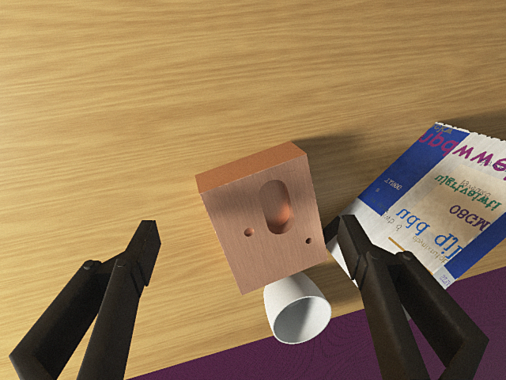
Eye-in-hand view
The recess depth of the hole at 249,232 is 3 mm.
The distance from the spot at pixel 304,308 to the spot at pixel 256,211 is 141 mm.
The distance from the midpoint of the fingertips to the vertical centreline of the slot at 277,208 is 31 mm.
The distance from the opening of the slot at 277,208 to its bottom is 10 mm.
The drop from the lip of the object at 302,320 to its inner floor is 37 mm.
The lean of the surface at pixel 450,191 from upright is 0 deg.
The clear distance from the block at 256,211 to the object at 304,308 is 20 mm.
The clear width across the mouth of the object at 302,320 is 52 mm.
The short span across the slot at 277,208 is 21 mm.
